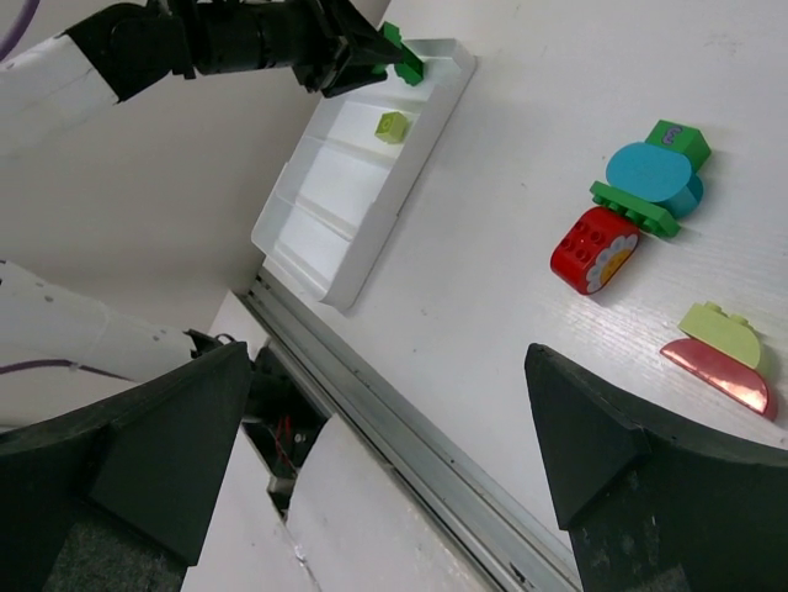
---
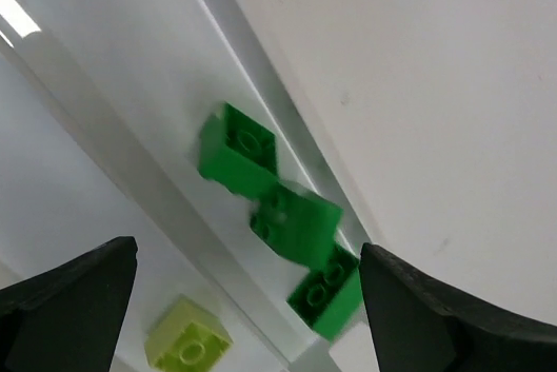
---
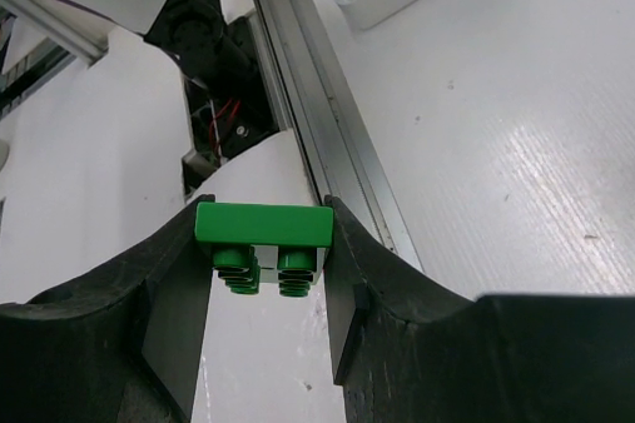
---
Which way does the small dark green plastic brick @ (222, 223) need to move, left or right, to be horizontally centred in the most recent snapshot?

right

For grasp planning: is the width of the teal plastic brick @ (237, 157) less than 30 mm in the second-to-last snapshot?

nope

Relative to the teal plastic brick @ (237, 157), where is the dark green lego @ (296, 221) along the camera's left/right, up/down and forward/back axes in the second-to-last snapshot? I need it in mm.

26 to the right, 28 down, 25 forward

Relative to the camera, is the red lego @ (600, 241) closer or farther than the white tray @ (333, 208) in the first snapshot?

closer

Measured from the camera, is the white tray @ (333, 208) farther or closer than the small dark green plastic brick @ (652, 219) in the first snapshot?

farther

